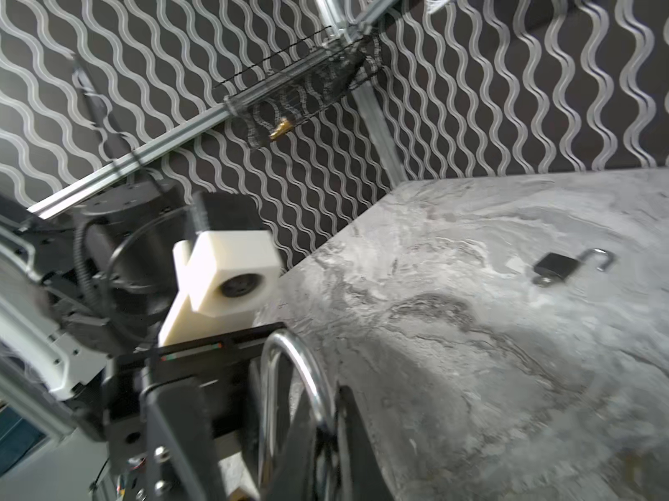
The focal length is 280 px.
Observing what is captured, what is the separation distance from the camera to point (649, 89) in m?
0.383

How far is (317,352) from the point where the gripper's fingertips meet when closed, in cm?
34.3

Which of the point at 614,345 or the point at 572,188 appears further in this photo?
the point at 572,188

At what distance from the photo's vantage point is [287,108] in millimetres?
719

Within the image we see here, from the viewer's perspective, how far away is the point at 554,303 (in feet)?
0.993

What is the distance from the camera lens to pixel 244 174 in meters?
0.704

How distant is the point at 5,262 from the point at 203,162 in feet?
1.575

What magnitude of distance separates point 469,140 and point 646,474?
59.5 centimetres

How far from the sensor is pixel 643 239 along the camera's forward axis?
0.311 m

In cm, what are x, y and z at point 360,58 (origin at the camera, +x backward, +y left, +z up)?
(-66.2, -6.0, 43.1)

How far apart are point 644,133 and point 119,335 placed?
0.673 m

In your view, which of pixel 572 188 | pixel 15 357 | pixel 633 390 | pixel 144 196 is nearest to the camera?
pixel 144 196

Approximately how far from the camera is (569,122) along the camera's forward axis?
0.472 metres

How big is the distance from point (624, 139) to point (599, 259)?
24.5 cm

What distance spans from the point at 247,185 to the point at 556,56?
644mm

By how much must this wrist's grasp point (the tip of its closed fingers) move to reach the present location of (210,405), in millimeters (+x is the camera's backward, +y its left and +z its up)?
(-56, 63, -30)

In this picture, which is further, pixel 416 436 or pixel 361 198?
pixel 361 198

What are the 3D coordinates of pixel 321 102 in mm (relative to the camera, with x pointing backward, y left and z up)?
(-755, 38, 381)

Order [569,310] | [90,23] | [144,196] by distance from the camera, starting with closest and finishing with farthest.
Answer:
[144,196], [569,310], [90,23]

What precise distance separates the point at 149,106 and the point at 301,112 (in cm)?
35.1

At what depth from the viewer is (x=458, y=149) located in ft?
2.219

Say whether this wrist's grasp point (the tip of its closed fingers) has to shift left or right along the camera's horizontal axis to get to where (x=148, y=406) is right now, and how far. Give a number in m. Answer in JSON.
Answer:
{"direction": "left", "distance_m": 0.079}

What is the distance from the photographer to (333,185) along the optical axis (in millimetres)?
820

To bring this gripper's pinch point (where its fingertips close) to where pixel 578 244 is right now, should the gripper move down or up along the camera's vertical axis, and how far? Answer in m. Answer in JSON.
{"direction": "up", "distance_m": 0.055}

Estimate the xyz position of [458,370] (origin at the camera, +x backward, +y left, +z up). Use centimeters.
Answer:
(-29.5, -12.6, -11.5)

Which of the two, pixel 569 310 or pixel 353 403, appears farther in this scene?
pixel 569 310

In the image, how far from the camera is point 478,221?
0.490 meters
